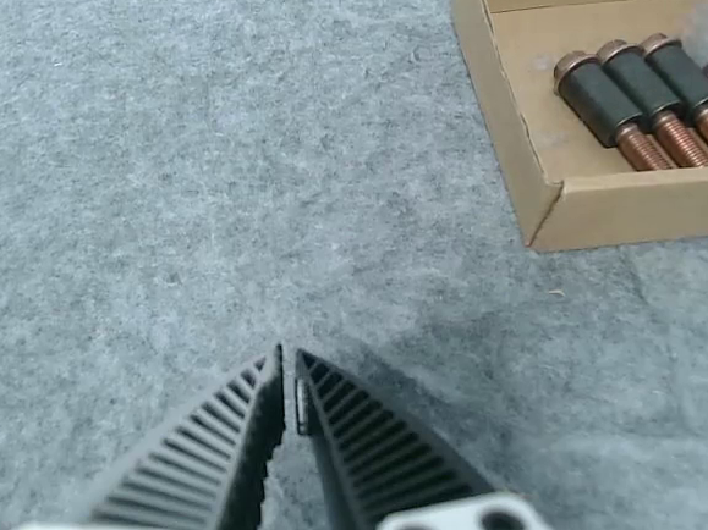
How far off is the point at (60,144) from whoever took this picture? Roughly is fine. -> 253 mm
Which has more distance from the camera: the point at (307,112) or the point at (32,496)? -> the point at (307,112)
Guess how far the point at (72,180) is from the lens. Roughly is fine. -> 242 mm
camera to the point at (681,396) distance pls
Roughly is fine. -> 184 mm
Does the point at (503,282) appear deeper in the image than the point at (621,468)? -> yes
Next, the distance between the point at (32,496) and the point at (681,396). Roughly is fine. -> 212 mm
